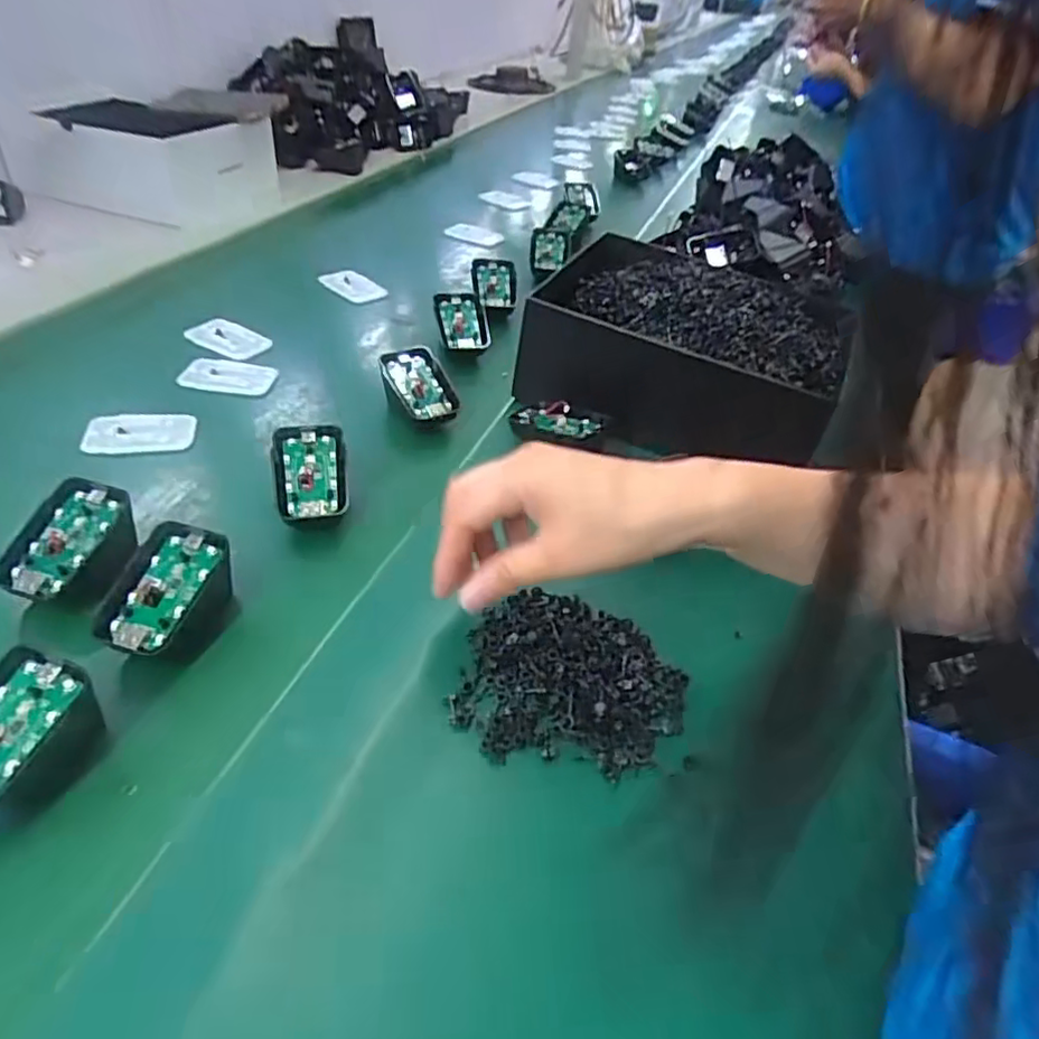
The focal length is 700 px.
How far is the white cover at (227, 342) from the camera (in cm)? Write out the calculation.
Edges: (183, 334), (272, 345)
Physical size ≈ 7.7 cm
Size in pixels = √((272 − 183)² + (345 − 334)²) = 90 px
Depth = focal length × physical size / size in pixels = 700 × 7.7 / 90 = 59.9 cm
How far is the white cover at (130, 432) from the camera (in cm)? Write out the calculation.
Edges: (82, 435), (196, 435)
Physical size ≈ 7.9 cm
Size in pixels = 196 − 82 = 114 px
Depth = focal length × physical size / size in pixels = 700 × 7.9 / 114 = 48.5 cm
